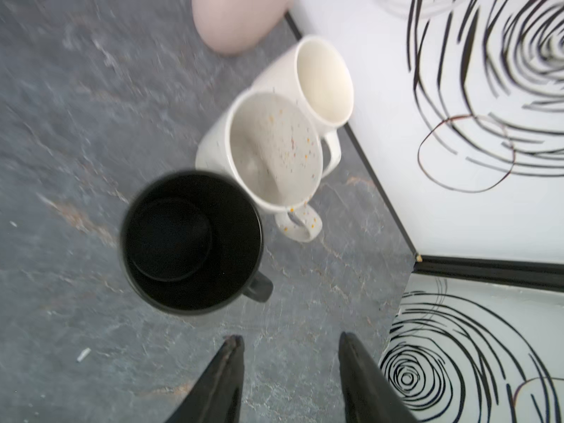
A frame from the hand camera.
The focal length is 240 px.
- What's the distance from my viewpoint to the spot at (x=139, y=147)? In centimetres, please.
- 21.2 cm
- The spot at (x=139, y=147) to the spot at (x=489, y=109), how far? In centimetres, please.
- 39.8 cm
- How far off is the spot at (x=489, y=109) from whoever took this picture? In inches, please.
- 11.2 in
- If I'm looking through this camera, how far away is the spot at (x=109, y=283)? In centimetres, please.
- 19.4 cm
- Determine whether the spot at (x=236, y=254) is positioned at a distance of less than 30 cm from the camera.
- Yes
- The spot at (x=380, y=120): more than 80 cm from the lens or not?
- No
